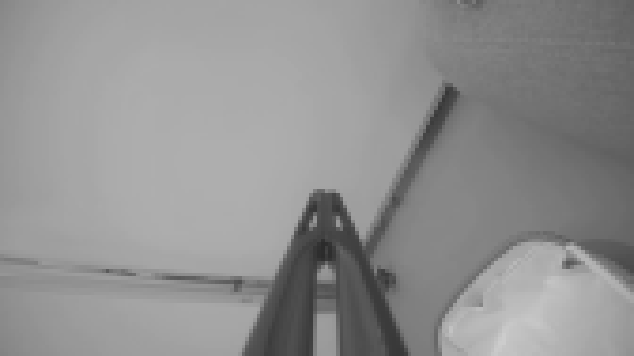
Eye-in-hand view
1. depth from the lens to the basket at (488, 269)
Estimated at 35.9 cm.
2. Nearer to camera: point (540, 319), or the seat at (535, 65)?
Looks like the seat at (535, 65).
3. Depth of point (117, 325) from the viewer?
Approximately 60.5 cm.
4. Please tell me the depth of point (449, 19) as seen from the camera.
Somewhere near 25.2 cm.
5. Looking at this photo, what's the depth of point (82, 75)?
Point (82, 75) sits about 49.3 cm away.
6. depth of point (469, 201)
It's roughly 56.6 cm from the lens.
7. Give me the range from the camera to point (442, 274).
Approximately 60.4 cm.
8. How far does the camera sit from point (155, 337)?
Somewhere near 60.9 cm.
